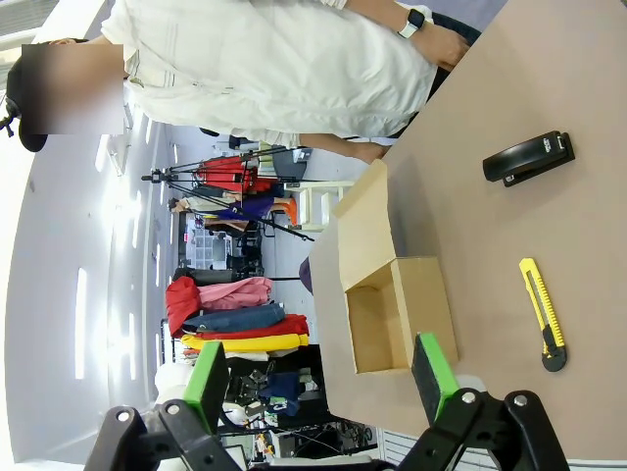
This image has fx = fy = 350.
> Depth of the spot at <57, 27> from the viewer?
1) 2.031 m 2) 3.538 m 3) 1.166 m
1)
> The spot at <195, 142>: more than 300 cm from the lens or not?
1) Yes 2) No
1)
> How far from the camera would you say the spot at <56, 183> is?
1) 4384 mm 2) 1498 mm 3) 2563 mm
3)
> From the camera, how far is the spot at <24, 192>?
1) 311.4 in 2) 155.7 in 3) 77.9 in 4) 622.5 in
3)
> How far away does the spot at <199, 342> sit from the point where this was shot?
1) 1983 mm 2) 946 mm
1)
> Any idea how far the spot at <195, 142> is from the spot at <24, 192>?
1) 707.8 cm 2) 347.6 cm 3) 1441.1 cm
2)
